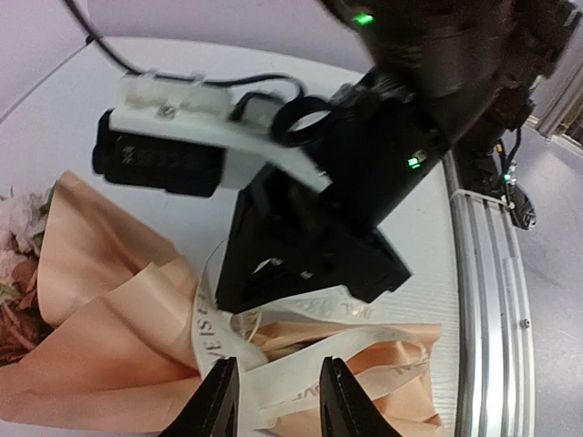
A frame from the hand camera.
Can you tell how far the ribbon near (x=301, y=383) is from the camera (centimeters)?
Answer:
15.6
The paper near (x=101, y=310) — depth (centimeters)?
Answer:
15.1
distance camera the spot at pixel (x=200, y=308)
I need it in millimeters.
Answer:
176
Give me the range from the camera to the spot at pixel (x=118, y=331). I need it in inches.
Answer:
6.3
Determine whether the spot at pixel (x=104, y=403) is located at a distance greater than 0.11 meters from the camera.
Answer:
Yep
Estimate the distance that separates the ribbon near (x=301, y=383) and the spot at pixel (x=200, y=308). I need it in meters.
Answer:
0.074
